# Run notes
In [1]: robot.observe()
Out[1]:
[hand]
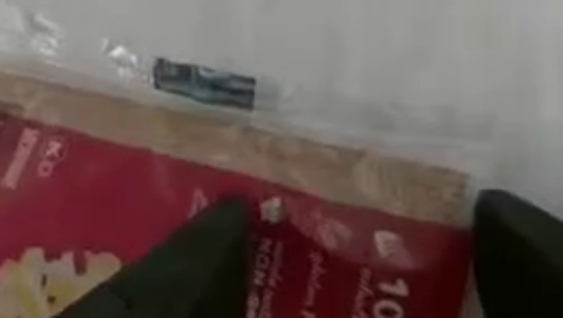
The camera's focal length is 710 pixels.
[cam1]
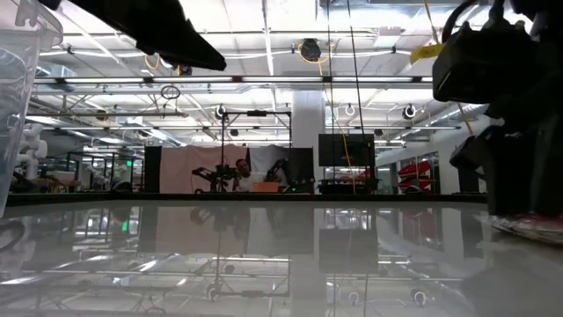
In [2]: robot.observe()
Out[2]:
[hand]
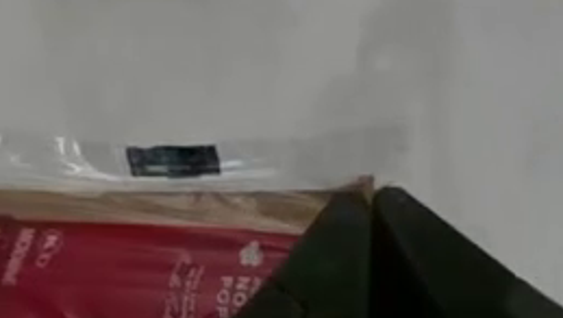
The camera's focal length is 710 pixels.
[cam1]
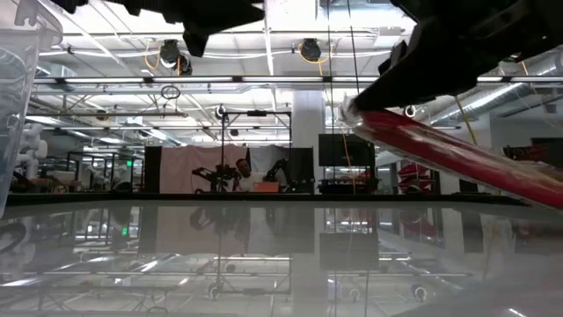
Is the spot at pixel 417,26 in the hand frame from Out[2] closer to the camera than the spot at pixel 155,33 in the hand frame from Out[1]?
no

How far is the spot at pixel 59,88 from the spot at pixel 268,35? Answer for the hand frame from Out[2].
7.8 cm

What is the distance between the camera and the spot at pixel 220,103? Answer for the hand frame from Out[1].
11.9 cm

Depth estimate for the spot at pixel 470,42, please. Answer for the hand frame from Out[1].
10.7 cm

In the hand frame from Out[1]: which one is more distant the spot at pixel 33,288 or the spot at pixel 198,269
the spot at pixel 33,288

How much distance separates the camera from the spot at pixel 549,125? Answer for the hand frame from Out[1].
10.2 cm

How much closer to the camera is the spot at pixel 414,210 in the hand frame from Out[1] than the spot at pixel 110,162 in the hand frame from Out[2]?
12.8 cm

